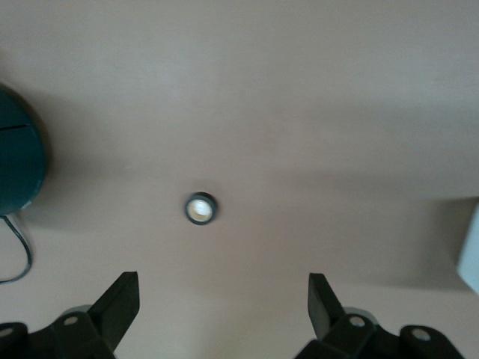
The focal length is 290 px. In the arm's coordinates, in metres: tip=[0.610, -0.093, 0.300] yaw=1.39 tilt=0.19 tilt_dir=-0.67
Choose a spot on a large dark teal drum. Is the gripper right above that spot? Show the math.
Large dark teal drum: pixel (16, 161)
Where the gripper would land: (252, 172)
Offset right in the image ≈ -0.343 m
Offset up in the image ≈ 0.032 m
Image right, in the arm's axes = (cos(yaw), sin(yaw)) = (cos(1.39), sin(1.39)) = (0.180, 0.984)
Image up, in the arm's axes = (-sin(yaw), cos(yaw)) = (-0.984, 0.180)
Move = offset right * image right + offset up * image up = -0.343 * (0.180, 0.984) + 0.032 * (-0.984, 0.180) = (-0.093, -0.332) m
Target = tip + move = (0.610, -0.093) + (-0.093, -0.332) = (0.517, -0.425) m
Length of the move = sqrt((-0.093)^2 + (-0.332)^2) = 0.345 m
Lined up (within 0.02 m)? 0.345 >= 0.02, so no
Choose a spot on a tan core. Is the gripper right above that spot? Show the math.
Tan core: pixel (200, 209)
Where the gripper would land: (252, 172)
Offset right in the image ≈ -0.086 m
Offset up in the image ≈ -0.060 m
Image right, in the arm's axes = (cos(yaw), sin(yaw)) = (cos(1.39), sin(1.39)) = (0.180, 0.984)
Image up, in the arm's axes = (-sin(yaw), cos(yaw)) = (-0.984, 0.180)
Move = offset right * image right + offset up * image up = -0.086 * (0.180, 0.984) + (-0.060) * (-0.984, 0.180) = (0.044, -0.095) m
Target = tip + move = (0.610, -0.093) + (0.044, -0.095) = (0.654, -0.188) m
Length of the move = sqrt(0.044^2 + (-0.095)^2) = 0.105 m
Lined up (within 0.02 m)? 0.105 >= 0.02, so no
